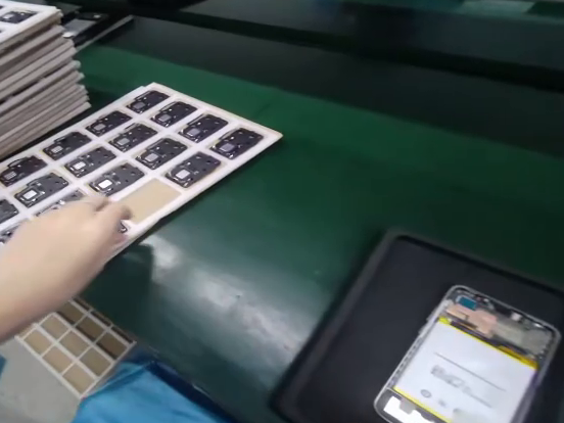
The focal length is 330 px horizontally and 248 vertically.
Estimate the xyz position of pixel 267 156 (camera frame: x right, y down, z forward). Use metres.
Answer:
(-0.019, -0.095, 0.449)

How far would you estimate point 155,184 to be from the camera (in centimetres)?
38.4

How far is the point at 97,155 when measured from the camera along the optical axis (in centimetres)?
39.5

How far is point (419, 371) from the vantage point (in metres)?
0.328

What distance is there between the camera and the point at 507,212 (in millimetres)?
429

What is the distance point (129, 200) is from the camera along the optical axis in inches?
14.30

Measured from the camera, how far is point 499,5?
83.1cm

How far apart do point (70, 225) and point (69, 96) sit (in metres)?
0.370

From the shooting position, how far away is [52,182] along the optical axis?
0.360 metres

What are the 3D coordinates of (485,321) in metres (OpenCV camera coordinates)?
(0.149, 0.115, 0.361)

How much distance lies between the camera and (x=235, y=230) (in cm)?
38.0

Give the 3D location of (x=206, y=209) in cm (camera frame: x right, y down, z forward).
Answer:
(-8.6, -0.2, 38.7)

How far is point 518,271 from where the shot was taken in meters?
0.396

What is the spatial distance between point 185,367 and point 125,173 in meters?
0.286
